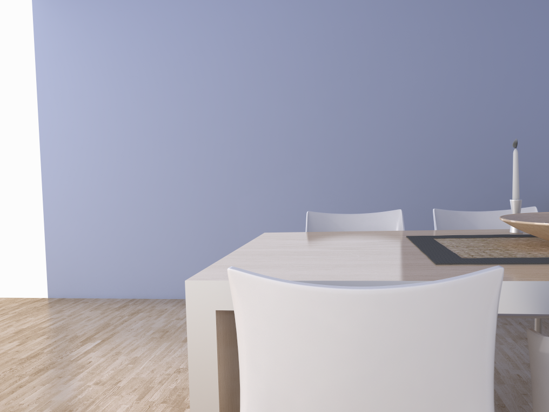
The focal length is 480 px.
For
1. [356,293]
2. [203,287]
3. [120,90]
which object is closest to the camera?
[356,293]

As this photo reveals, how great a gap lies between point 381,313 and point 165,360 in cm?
210

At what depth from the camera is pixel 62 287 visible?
13.5 ft

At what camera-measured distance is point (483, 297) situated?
0.73 m

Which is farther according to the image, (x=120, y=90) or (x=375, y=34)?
(x=120, y=90)

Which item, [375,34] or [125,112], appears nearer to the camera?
[375,34]

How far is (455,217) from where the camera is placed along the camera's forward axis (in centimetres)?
219

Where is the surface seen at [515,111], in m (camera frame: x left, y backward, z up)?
(-1.74, -3.47, 0.68)

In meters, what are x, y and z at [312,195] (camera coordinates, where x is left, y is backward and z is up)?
(-0.29, -3.73, 0.08)

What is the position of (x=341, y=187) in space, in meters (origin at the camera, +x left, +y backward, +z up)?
(-0.52, -3.69, 0.14)

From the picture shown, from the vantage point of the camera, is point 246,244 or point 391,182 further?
point 391,182

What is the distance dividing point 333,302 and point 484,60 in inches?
131

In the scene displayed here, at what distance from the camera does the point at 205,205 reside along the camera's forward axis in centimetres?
387

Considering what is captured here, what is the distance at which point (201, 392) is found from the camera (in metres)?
1.08

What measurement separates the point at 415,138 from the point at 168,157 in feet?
6.39

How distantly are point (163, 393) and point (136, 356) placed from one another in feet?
1.84

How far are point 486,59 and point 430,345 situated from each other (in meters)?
3.30

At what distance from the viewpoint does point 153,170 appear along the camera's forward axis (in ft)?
12.9

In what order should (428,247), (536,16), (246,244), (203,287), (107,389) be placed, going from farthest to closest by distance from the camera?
(536,16), (107,389), (246,244), (428,247), (203,287)

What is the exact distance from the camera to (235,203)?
383 cm

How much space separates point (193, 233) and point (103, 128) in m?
1.15

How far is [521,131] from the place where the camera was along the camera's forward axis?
3.47m

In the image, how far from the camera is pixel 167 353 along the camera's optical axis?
8.75ft
